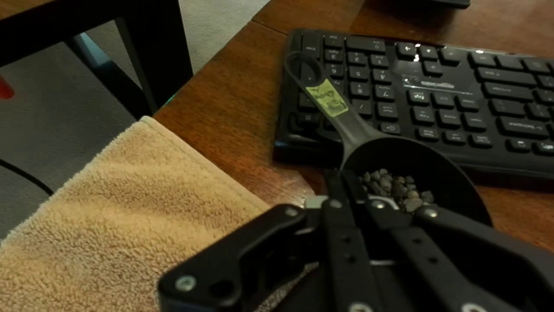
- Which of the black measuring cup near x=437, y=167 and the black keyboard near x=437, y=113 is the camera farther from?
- The black keyboard.
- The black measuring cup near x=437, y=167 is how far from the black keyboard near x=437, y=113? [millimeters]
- Approximately 67 mm.
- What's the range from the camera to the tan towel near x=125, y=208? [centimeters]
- Approximately 19.5 cm.
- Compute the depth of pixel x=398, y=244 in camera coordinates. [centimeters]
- Approximately 9.6 cm.
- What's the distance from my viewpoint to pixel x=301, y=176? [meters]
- Approximately 0.220 m.
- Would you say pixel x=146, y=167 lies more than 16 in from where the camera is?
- No.
